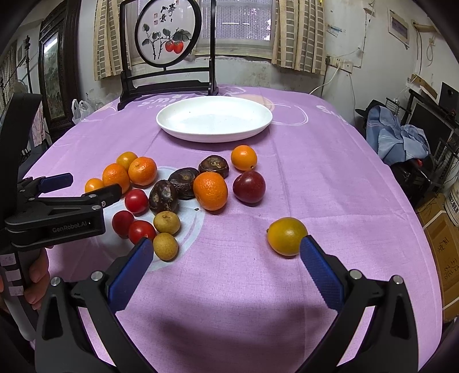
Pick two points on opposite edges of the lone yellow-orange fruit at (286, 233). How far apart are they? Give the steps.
True size ~ 3.8 cm
Edges: (277, 253), (294, 217)
Size in pixels = sqrt((294 - 277)**2 + (253 - 217)**2) = 40 px
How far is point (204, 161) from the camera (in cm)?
24.7
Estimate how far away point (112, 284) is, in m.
0.057
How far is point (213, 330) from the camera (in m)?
0.113
